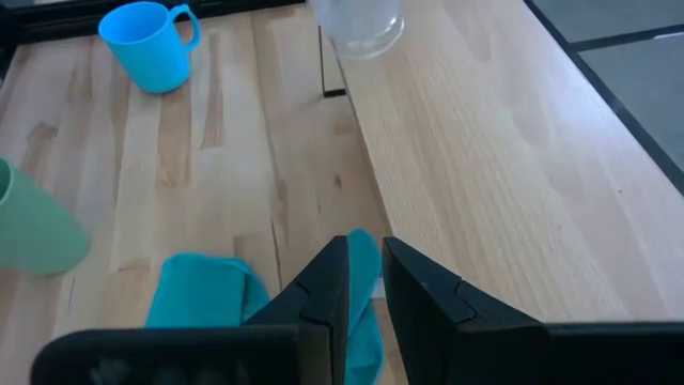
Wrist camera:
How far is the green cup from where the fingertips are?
14.1 inches

